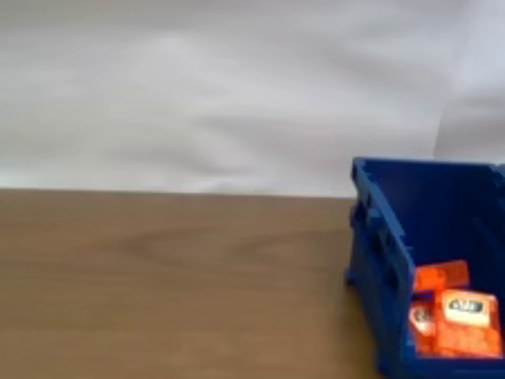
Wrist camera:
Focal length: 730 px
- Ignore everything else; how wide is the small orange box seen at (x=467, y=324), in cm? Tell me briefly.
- That'd be about 3.5 cm.
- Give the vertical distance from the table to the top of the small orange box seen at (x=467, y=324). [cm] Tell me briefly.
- Its top is 3.9 cm up.
